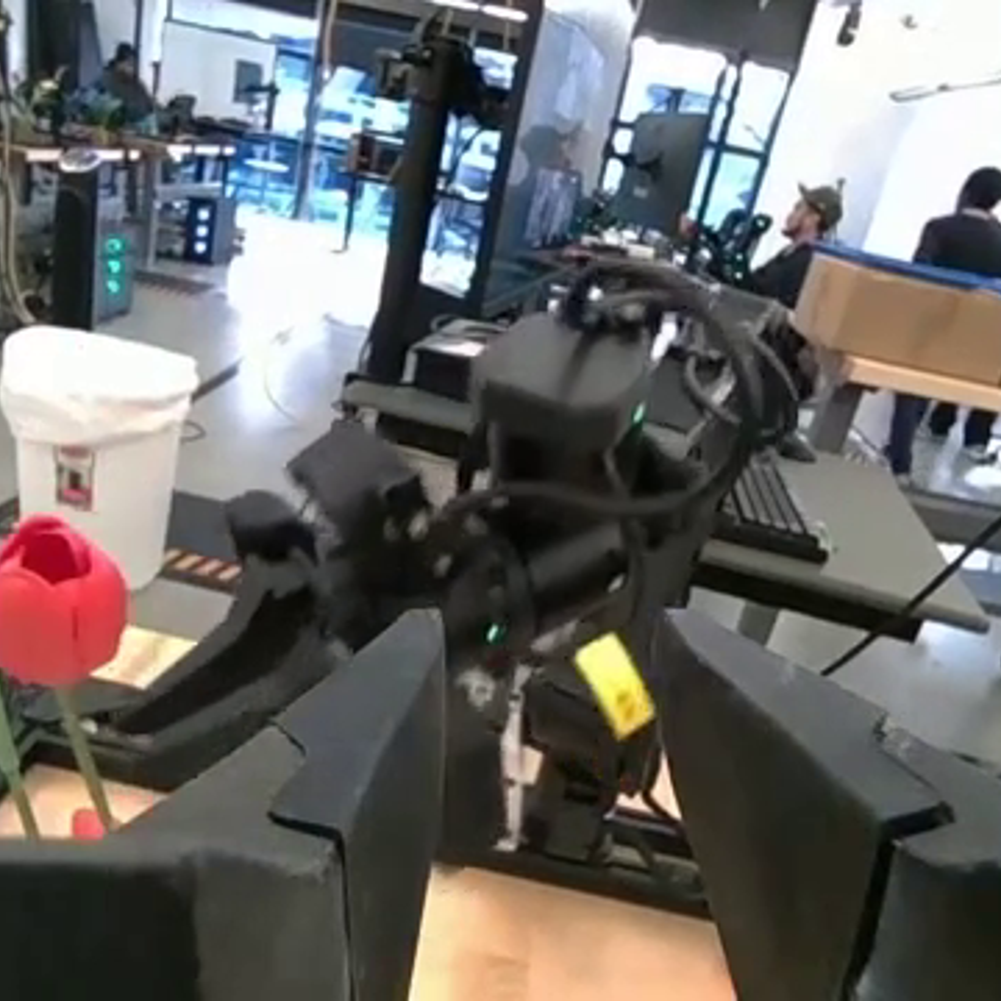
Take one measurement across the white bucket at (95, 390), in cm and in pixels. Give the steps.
Physical size ≈ 37.0 cm
Edge pixels: (19, 442), (174, 472)
Apparent size = √((174 - 19)² + (472 - 442)²) = 158 px
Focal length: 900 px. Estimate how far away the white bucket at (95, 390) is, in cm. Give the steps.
Distance from the camera = focal length · physical size / apparent size = 900 · 37.0 / 158 = 210.8 cm
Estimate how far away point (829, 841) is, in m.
0.068
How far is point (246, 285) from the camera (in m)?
5.167
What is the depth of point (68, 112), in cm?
412.7
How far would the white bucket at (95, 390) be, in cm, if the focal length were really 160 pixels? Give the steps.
Distance from the camera = focal length · physical size / apparent size = 160 · 37.0 / 158 = 37.5 cm
